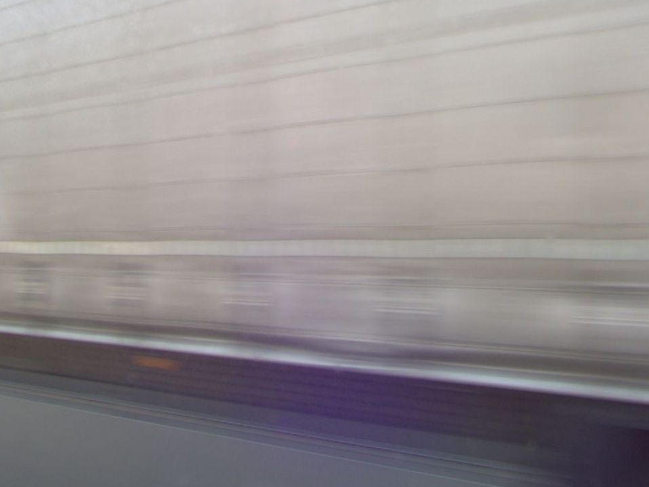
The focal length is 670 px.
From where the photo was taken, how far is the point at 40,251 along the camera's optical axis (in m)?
2.64

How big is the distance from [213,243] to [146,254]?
316mm

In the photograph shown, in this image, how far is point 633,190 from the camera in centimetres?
170

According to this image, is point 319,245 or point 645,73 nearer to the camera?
point 645,73

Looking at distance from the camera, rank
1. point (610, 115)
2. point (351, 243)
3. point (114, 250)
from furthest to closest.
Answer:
1. point (114, 250)
2. point (351, 243)
3. point (610, 115)

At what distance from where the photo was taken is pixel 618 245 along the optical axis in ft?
5.48

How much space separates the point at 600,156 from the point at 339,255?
76 centimetres

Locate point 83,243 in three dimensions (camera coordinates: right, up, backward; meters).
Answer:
(-0.96, 0.00, -2.59)

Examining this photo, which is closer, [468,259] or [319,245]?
[468,259]

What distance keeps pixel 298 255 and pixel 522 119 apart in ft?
2.44

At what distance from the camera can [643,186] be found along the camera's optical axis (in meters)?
1.70

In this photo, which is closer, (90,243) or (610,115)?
(610,115)

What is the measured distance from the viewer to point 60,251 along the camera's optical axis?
2.59 metres

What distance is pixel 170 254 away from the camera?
2.32 m

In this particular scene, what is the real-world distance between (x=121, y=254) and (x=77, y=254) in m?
0.23

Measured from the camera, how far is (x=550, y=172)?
5.90 feet

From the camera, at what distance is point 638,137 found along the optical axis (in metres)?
1.71

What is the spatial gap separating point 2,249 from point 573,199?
2.33m

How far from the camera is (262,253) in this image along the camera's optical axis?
212 cm

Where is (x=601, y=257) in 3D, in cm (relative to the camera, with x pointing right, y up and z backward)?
(71, -3, -178)

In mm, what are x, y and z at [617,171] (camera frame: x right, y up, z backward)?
(733, 174, -1729)

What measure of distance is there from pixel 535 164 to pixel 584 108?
18 cm

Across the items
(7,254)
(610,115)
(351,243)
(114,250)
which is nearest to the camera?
(610,115)
